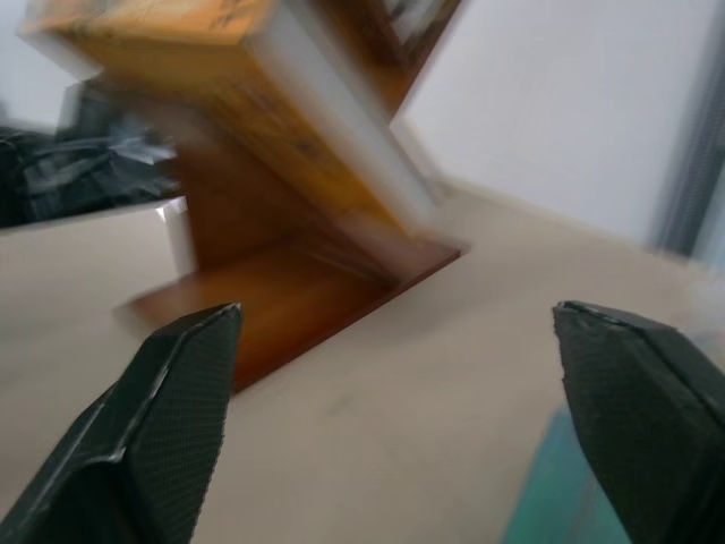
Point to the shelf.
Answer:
[293,290]

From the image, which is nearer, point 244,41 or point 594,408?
point 594,408

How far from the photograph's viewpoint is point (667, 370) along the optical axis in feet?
0.22

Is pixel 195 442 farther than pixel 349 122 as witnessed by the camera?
No

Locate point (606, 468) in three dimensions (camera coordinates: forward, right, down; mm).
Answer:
(77, 44, 34)

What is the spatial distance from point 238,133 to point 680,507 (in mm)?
266

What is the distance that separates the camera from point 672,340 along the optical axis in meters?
0.07

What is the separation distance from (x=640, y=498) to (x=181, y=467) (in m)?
0.07

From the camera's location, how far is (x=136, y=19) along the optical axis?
7.61 inches

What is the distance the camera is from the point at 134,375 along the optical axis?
66mm

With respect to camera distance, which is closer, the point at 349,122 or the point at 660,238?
the point at 349,122

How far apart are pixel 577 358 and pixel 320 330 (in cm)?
26.3

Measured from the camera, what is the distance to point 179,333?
74 mm

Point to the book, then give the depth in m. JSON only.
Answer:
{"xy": [259, 103], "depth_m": 0.217}

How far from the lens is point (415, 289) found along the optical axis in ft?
1.35

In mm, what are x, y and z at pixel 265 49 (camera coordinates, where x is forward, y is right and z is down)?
(175, -36, -87)

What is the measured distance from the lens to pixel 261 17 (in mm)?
168

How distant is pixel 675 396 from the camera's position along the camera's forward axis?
0.203ft

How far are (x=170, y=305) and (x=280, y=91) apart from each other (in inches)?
9.56
